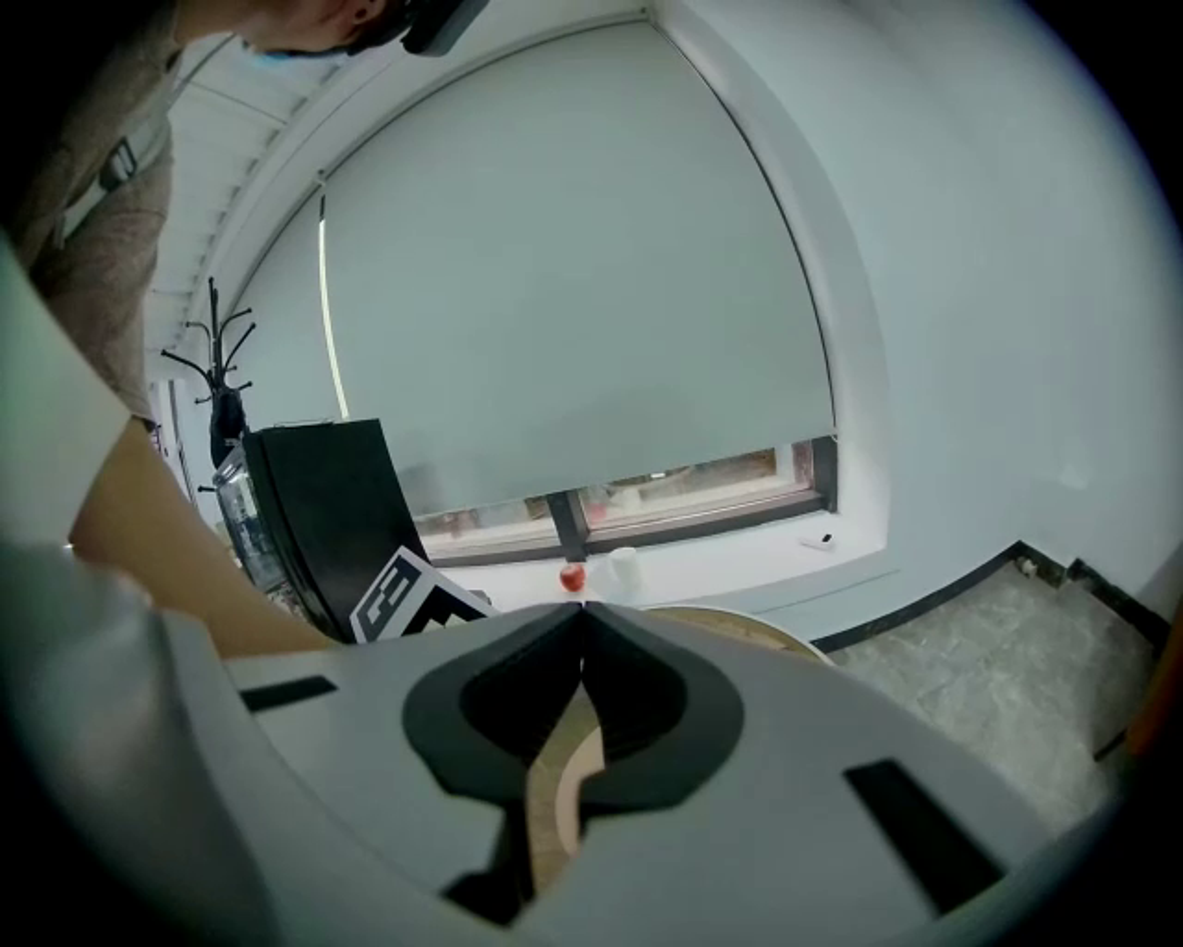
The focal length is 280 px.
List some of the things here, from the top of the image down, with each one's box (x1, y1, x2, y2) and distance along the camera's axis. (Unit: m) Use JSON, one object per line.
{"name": "small white object", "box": [608, 547, 641, 590], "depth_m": 0.731}
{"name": "red apple", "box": [560, 562, 586, 592], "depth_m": 0.796}

